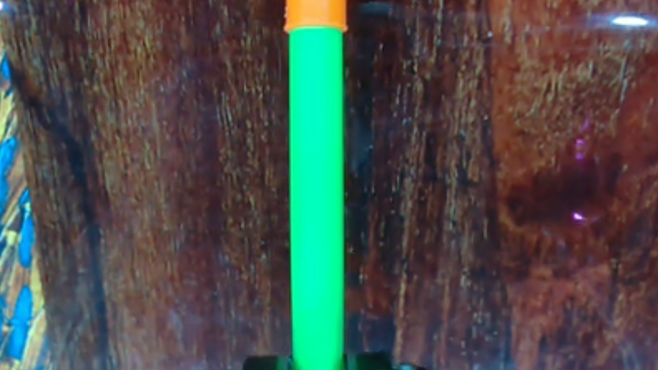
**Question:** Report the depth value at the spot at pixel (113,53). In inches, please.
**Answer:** Close to 12.8 inches.

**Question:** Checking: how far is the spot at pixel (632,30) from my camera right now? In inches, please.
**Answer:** Its depth is about 12.5 inches.

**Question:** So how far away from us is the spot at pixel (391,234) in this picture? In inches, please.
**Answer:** Around 14.1 inches.

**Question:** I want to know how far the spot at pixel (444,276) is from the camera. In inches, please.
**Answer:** 14.4 inches or so.

